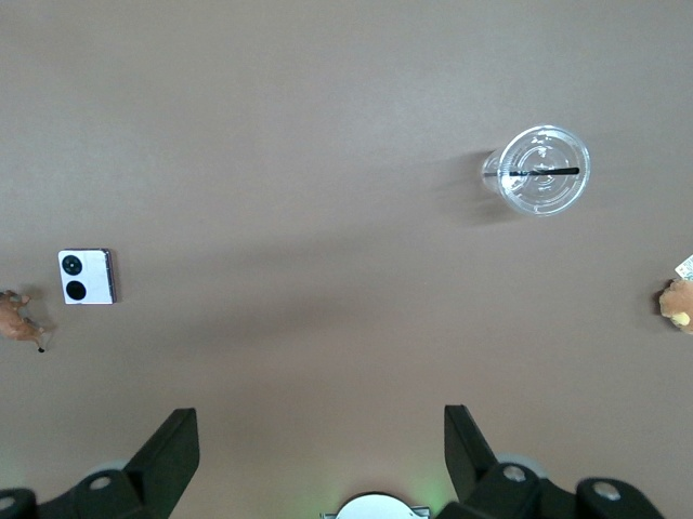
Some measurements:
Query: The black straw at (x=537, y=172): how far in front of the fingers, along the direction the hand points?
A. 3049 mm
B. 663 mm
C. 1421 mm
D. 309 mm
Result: D. 309 mm
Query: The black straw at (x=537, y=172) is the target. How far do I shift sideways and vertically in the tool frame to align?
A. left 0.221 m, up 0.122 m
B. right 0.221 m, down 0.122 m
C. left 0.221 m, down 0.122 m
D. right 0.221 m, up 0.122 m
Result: D. right 0.221 m, up 0.122 m
